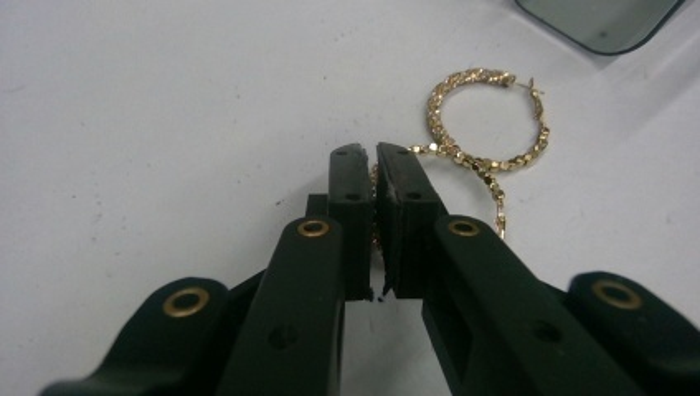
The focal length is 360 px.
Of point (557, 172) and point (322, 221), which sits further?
point (557, 172)

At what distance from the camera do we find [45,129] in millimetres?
129

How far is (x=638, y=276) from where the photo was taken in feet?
0.34

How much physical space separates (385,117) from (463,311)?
3.31 inches

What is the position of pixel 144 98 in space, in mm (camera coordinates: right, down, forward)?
(-79, -39, 135)

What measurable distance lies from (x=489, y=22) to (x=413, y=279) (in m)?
0.13

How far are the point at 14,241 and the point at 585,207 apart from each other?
181mm

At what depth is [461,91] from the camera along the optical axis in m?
0.14

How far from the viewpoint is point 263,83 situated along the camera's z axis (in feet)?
0.45

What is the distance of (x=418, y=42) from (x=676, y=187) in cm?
10.5

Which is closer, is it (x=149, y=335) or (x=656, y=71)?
(x=149, y=335)

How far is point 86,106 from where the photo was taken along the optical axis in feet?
0.44

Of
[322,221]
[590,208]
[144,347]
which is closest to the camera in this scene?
[144,347]

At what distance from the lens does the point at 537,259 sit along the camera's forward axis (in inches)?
4.21

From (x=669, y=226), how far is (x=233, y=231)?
0.14m

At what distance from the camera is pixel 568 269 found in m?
0.11

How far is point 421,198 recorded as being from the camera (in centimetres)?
8.0

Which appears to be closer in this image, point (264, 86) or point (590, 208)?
point (590, 208)

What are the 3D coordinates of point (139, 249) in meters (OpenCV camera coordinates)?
(-0.065, 0.015, 0.109)

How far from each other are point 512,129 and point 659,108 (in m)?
0.06

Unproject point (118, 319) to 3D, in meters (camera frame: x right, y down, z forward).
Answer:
(-0.066, 0.034, 0.100)

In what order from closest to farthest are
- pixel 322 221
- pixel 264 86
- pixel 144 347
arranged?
1. pixel 144 347
2. pixel 322 221
3. pixel 264 86

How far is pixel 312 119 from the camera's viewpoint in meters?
0.13
